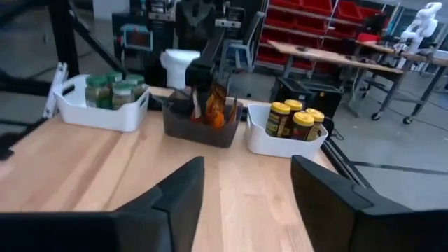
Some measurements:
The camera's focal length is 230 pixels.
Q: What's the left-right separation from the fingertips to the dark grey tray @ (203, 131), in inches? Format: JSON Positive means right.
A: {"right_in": -2.5}
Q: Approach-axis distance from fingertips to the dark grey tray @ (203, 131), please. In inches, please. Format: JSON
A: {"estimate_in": 16.5}
